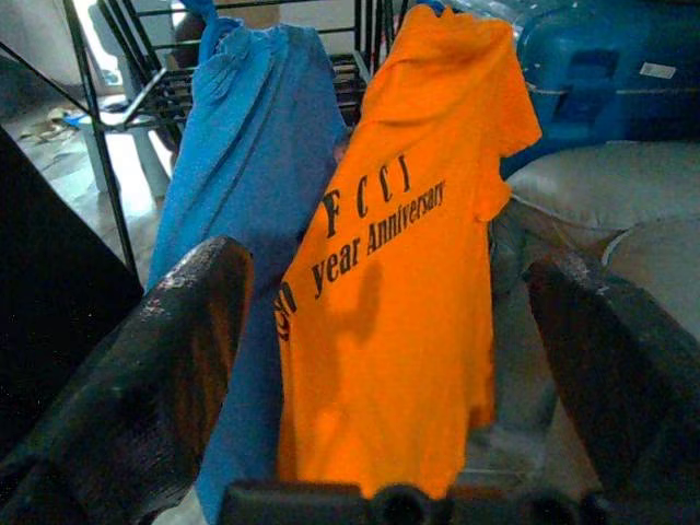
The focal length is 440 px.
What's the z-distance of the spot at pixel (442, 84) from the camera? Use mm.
Somewhere near 306 mm.
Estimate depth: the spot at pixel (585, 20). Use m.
0.579 m, roughly.
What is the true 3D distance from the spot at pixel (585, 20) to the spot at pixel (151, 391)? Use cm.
70.3 cm or so.
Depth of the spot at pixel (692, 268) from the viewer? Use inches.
Somewhere near 14.4 in.
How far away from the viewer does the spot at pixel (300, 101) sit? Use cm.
About 30.9 cm.
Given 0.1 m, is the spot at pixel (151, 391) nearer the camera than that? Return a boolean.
True
